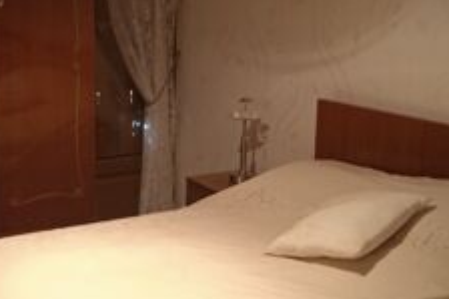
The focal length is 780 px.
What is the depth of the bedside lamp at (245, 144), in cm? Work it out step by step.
Edge pixels: (244, 96), (247, 179)
Actual span ≈ 38.5 cm
Span in the image = √((247 - 244)² + (179 - 96)²) = 83 px
Distance = focal length × actual span / span in the image = 780 × 38.5 / 83 = 361.8 cm
